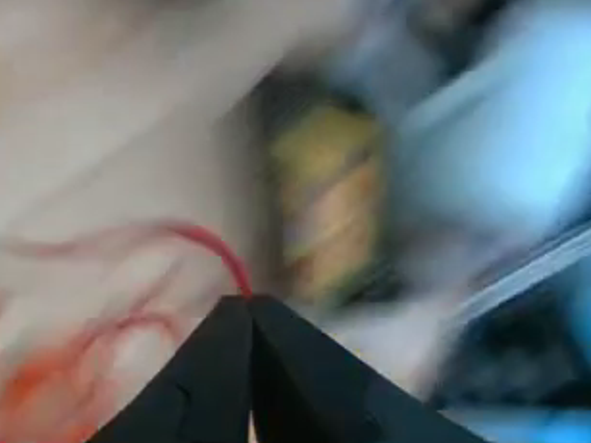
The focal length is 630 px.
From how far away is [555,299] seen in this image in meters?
0.656

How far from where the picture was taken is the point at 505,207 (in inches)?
17.61

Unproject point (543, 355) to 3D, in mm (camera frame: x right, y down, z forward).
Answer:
(251, 138, 692)

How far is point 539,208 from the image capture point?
0.439m

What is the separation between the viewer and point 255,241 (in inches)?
14.65

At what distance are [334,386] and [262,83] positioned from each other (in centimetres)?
34.8

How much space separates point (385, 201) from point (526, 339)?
0.345 metres

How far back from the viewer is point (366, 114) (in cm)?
42.2

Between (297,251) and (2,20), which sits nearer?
(2,20)

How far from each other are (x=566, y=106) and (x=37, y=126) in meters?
0.327

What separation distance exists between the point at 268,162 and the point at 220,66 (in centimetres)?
6.6

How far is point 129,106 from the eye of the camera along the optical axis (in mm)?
323

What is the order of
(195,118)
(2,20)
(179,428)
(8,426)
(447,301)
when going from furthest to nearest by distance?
(447,301) > (195,118) > (2,20) > (8,426) > (179,428)

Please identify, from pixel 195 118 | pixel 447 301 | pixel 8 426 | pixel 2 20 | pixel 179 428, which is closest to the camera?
pixel 179 428

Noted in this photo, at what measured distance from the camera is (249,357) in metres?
0.082

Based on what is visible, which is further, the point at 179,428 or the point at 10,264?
the point at 10,264

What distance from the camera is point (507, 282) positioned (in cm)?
56.2

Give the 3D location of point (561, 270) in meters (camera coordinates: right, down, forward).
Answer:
(0.218, 0.041, 0.563)

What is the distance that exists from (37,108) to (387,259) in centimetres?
23.8

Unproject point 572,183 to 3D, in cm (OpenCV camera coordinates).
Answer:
(17.7, -2.5, 43.6)

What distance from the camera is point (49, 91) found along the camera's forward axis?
0.288m

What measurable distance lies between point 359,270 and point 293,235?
0.046 m

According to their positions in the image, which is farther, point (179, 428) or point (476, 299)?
point (476, 299)
